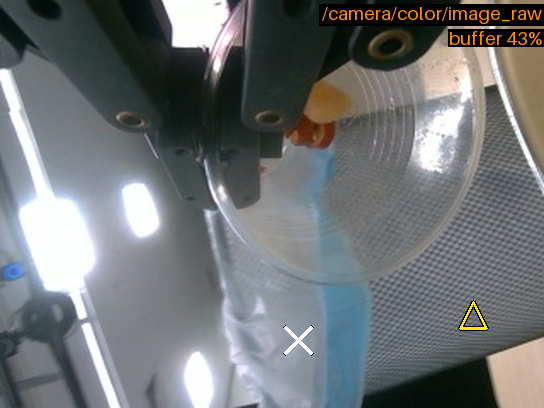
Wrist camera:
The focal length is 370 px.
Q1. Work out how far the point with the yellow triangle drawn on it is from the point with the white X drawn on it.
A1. 11.3cm

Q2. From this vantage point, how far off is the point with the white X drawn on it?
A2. 18.2cm

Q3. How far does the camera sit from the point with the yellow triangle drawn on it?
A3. 22.1cm

